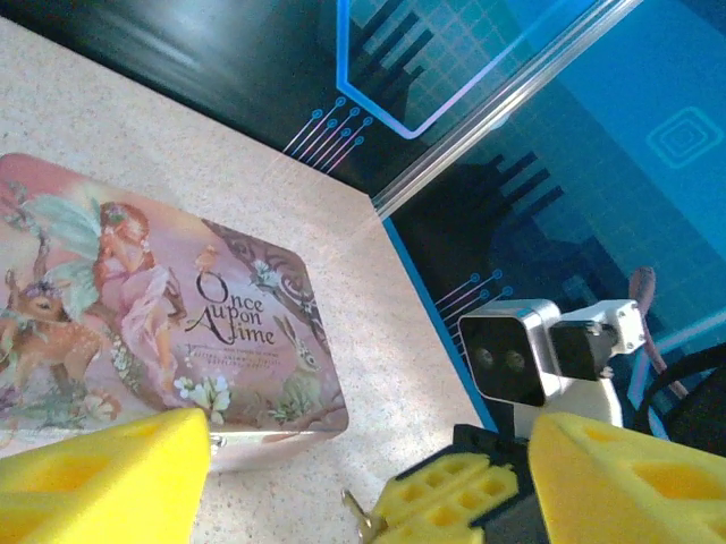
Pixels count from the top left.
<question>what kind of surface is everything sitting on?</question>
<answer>It's a pale, speckled tabletop.</answer>
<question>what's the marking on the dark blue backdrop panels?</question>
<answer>Circuit-style lines ending in small circles</answer>
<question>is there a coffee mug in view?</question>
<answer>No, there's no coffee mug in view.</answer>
<question>which is nearer, the pink tin at (160,307) or the spot at pixel (418,332)</question>
<answer>The pink tin at (160,307)</answer>
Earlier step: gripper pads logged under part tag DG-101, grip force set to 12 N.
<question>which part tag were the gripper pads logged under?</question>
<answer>They were logged under DG-101.</answer>
